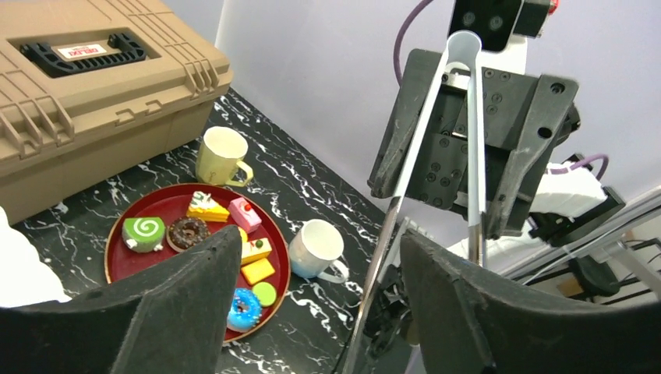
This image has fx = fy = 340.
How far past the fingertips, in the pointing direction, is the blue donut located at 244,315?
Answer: 105 mm
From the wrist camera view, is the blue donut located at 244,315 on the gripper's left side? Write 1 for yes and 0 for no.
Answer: 1
